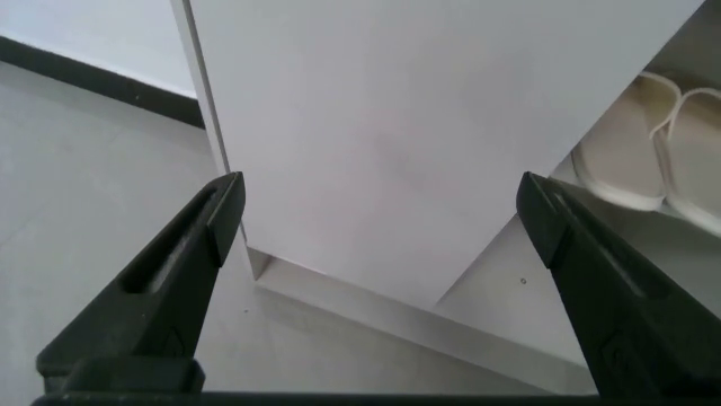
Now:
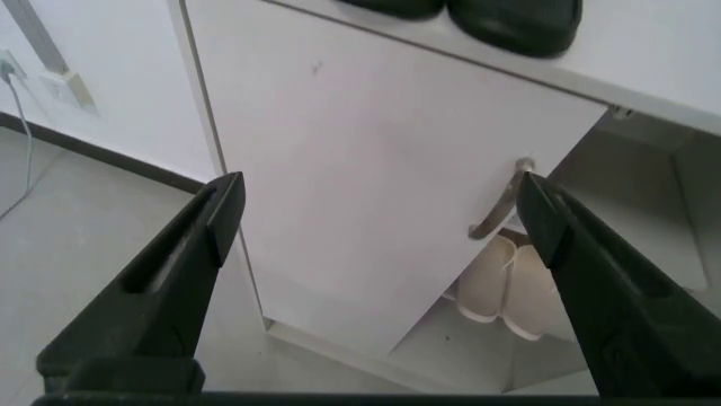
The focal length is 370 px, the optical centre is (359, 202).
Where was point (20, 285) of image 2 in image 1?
out of view
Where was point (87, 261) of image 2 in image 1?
[21, 195]
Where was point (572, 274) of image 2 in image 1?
on the gripper
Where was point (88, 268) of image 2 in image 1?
[21, 204]
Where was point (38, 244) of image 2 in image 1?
out of view
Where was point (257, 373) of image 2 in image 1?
[241, 332]
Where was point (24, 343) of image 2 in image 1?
out of view
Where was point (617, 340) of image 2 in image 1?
on the gripper
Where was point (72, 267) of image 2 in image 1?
out of view
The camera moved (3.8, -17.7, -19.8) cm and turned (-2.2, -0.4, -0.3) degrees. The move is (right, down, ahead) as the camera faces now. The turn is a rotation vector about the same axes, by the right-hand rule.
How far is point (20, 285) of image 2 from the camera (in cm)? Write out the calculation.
In image 1: out of view, so can't triangulate
Depth by eye ≈ 80.6 cm
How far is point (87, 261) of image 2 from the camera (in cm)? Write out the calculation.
In image 1: (21, 195)
Lens distortion: small
Corrected for the turn = (21, 195) rotated by (2.2, 0.4, 0.3) degrees = (25, 179)
Shift in y = 179 - 261 = -82 px
Pixels from centre = 179 - 202 = -23 px
Depth = (focal length * move down - pixels from centre * move ahead) / shift = (370 * (-17.7) - (-23) * (-19.8)) / (-82) = (-6549 - 455.4) / (-82) = -7004.4 / (-82) = 85.4 cm
